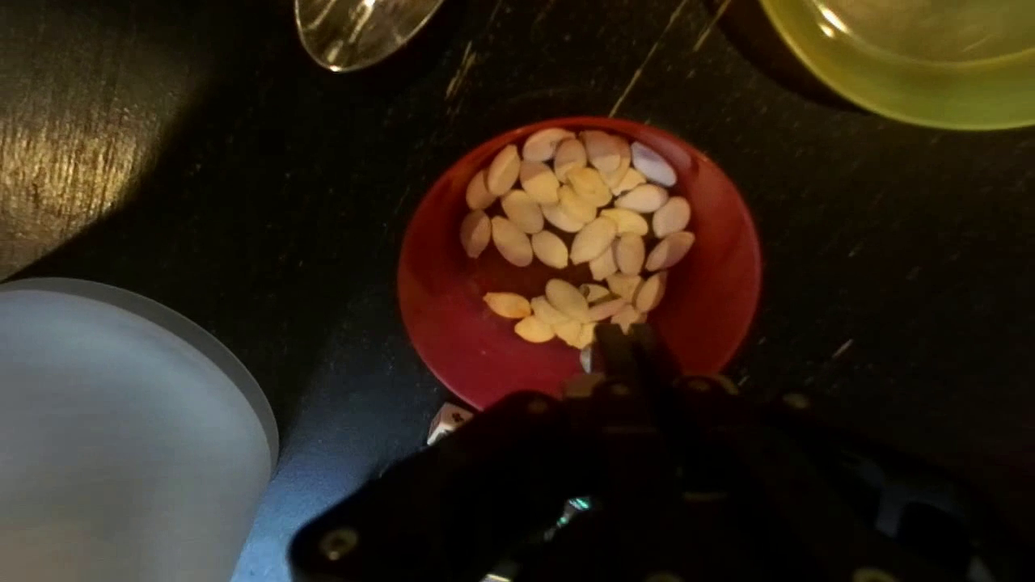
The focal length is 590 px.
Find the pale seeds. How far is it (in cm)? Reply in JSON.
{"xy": [593, 239], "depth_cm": 21.9}
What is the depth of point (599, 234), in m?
0.218
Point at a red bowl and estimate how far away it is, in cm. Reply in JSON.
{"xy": [474, 347], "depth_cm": 23.3}
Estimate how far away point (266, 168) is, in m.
0.223
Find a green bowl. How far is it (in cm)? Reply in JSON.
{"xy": [906, 89], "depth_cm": 19.6}
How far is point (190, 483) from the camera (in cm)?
22.6
